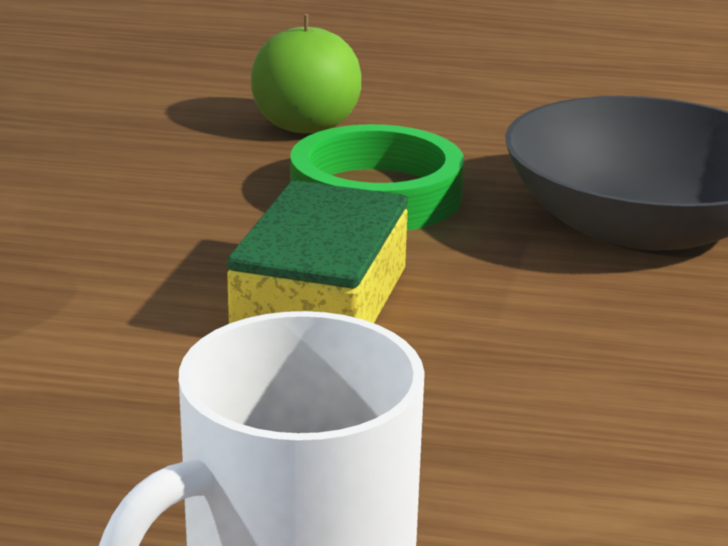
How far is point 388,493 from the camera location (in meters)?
0.374

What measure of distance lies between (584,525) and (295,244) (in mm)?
191

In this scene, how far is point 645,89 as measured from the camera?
93.0 cm

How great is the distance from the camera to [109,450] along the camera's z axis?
21.14 inches

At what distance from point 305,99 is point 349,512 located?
0.473m

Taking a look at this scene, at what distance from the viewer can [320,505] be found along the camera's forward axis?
14.29 inches

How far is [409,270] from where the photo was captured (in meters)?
0.681

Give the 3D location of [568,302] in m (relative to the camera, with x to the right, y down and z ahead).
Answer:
(0.099, 0.014, 0.655)

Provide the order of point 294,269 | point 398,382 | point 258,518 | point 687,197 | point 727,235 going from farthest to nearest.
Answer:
1. point 687,197
2. point 727,235
3. point 294,269
4. point 398,382
5. point 258,518

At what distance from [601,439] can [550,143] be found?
25.7 centimetres

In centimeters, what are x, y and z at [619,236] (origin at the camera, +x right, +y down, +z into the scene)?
(12.8, -1.8, 67.9)

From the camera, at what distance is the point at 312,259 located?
1.966 feet

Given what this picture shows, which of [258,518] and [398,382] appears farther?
[398,382]

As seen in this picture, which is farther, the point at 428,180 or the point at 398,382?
the point at 428,180

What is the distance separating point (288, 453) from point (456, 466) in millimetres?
188

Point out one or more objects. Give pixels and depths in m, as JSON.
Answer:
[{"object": "sponge", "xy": [320, 253], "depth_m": 0.605}]

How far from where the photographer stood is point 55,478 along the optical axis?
20.46 inches

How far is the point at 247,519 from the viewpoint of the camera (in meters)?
0.368
